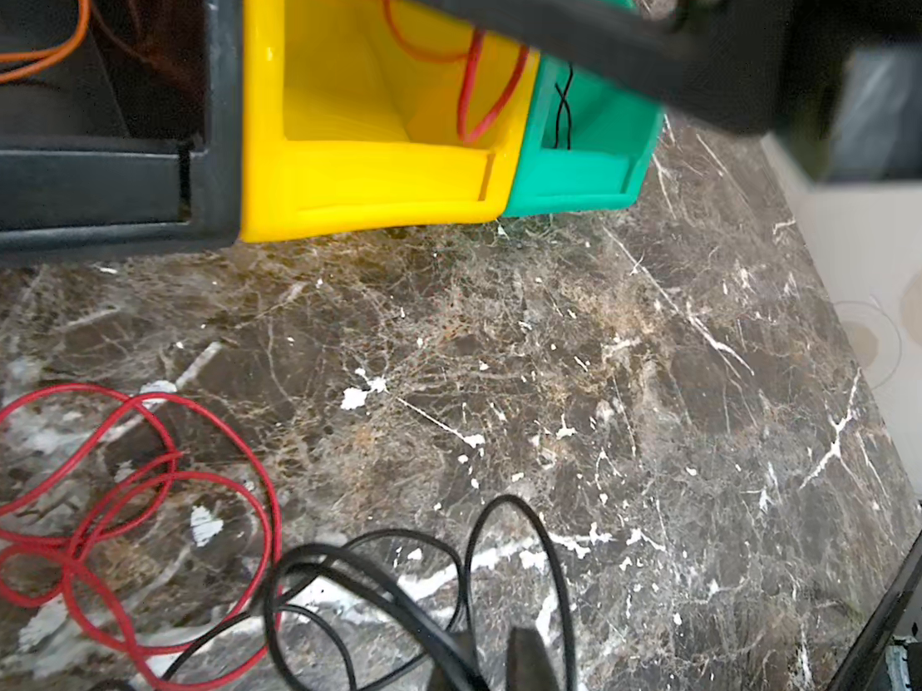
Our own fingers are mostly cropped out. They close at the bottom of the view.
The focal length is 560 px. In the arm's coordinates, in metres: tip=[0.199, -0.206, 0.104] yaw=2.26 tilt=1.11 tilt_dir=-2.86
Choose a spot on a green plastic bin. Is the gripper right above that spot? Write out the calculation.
Green plastic bin: pixel (582, 175)
Spot straight below the gripper: (273, 674)
Error right in the image ≈ 0.106 m
Error up in the image ≈ 0.211 m
Image right, in the arm's axes = (cos(yaw), sin(yaw)) = (cos(2.26), sin(2.26)) = (-0.636, 0.772)
Image up, in the arm's axes = (-sin(yaw), cos(yaw)) = (-0.772, -0.636)
Move = error right × image right + error up × image up = 0.106 × (-0.636, 0.772) + 0.211 × (-0.772, -0.636) = (-0.230, -0.052) m
New position = tip + move = (0.199, -0.206) + (-0.230, -0.052) = (-0.031, -0.258) m
Length of the move = √((-0.230)² + (-0.052)²) = 0.236 m
Lined up (within 0.02 m)? 0.236 ≥ 0.02, so no
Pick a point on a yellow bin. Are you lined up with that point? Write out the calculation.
Yellow bin: pixel (355, 157)
Spot straight below the gripper: (273, 674)
Error right in the image ≈ -0.015 m (measured parallel to the ground, though from here the point appears right of the landing spot)
Error up in the image ≈ 0.142 m
Image right, in the arm's axes = (cos(yaw), sin(yaw)) = (cos(2.26), sin(2.26)) = (-0.636, 0.772)
Image up, in the arm's axes = (-sin(yaw), cos(yaw)) = (-0.772, -0.636)
Move = error right × image right + error up × image up = -0.015 × (-0.636, 0.772) + 0.142 × (-0.772, -0.636) = (-0.100, -0.102) m
New position = tip + move = (0.199, -0.206) + (-0.100, -0.102) = (0.099, -0.308) m
Length of the move = √((-0.100)² + (-0.102)²) = 0.143 m
Lined up (within 0.02 m)? 0.143 ≥ 0.02, so no
